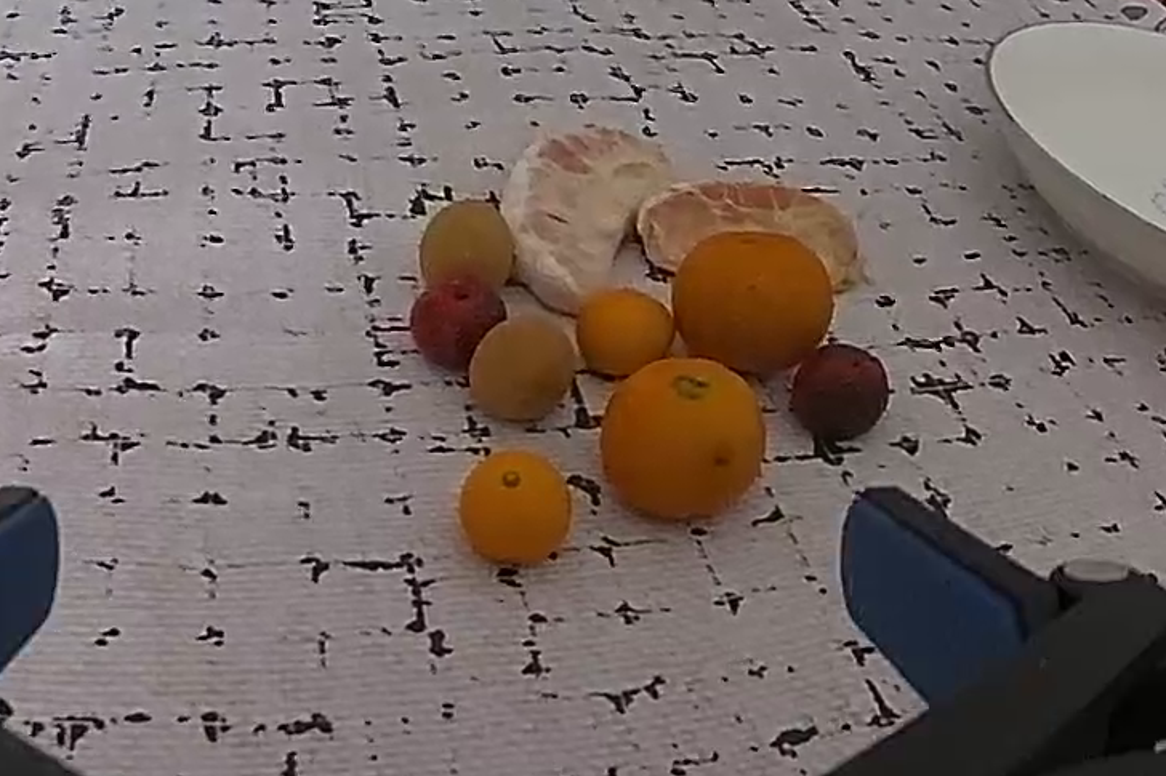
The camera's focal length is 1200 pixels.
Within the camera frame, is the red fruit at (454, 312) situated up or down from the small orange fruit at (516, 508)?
up
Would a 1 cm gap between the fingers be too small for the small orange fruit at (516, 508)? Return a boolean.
true
